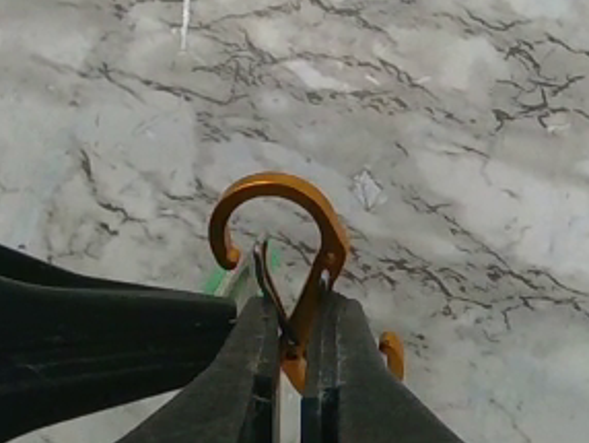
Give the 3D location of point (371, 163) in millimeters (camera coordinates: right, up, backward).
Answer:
(23, 17, -234)

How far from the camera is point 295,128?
240 mm

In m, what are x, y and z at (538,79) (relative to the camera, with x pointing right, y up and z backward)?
(0.068, 0.039, -0.221)

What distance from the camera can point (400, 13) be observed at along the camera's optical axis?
23.1 centimetres

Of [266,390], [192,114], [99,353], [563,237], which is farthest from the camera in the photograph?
[192,114]

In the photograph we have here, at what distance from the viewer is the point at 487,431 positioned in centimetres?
22.6

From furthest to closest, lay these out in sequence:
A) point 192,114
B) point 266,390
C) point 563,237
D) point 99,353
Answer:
point 192,114 > point 563,237 > point 99,353 > point 266,390

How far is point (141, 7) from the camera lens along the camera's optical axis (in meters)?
0.253

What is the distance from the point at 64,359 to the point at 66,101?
160 millimetres

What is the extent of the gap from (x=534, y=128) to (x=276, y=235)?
0.264ft

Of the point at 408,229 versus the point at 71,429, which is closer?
the point at 408,229

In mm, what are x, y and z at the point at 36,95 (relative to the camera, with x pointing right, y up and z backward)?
(-82, 40, -264)

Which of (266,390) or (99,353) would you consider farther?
(99,353)

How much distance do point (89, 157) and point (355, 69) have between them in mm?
89

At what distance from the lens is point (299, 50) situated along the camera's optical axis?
0.786 feet

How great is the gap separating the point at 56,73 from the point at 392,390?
198 millimetres

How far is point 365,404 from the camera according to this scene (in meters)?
0.092

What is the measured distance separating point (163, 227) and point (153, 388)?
0.129 m

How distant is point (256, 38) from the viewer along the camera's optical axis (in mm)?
243

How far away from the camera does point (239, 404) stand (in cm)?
9.3

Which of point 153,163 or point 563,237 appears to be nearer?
point 563,237

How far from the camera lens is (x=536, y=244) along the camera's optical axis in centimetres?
22.2
